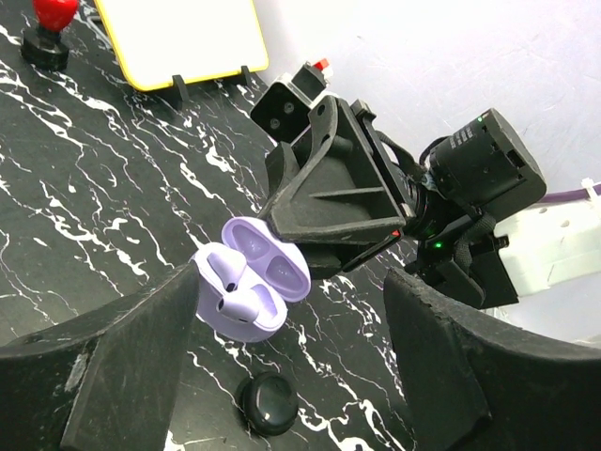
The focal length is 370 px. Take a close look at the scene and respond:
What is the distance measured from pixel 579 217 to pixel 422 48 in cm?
39.1

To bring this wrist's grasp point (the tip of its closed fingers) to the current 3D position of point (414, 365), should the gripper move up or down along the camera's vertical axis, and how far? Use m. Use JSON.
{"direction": "down", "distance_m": 0.022}

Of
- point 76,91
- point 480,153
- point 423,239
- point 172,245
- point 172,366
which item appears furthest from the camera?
point 76,91

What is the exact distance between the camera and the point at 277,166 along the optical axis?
25.5 centimetres

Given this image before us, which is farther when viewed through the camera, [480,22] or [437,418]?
[480,22]

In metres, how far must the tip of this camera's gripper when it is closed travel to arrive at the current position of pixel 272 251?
0.017

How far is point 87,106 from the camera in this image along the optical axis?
0.379 m

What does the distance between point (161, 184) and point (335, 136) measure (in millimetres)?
228

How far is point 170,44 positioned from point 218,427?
1.362 feet

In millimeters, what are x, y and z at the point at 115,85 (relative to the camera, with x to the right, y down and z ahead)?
(-205, -164, 420)

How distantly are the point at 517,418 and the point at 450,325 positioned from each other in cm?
2.7

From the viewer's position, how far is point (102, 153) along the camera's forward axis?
1.172 feet

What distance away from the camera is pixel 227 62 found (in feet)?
1.730

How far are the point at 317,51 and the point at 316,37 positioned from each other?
0.071ft

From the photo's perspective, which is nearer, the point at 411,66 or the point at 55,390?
the point at 55,390

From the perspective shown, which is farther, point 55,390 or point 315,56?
point 315,56

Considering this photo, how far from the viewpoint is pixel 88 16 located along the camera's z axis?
1.513 ft

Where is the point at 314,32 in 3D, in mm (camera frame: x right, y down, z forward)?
(34, -326, 611)

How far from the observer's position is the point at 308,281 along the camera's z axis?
161 mm

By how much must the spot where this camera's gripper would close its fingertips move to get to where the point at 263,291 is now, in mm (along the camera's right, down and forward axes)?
(-12, 9, 15)

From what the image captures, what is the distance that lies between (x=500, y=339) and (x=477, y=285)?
0.236m

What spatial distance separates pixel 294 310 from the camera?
0.388m

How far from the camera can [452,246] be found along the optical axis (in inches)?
11.29

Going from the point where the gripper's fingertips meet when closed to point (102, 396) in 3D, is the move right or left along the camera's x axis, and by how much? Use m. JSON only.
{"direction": "left", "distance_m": 0.038}

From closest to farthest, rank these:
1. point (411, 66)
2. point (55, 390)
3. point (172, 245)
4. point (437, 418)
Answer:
1. point (55, 390)
2. point (437, 418)
3. point (172, 245)
4. point (411, 66)

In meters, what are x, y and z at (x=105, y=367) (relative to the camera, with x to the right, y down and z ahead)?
(-0.040, 0.030, 0.077)

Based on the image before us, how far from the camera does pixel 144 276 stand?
311 mm
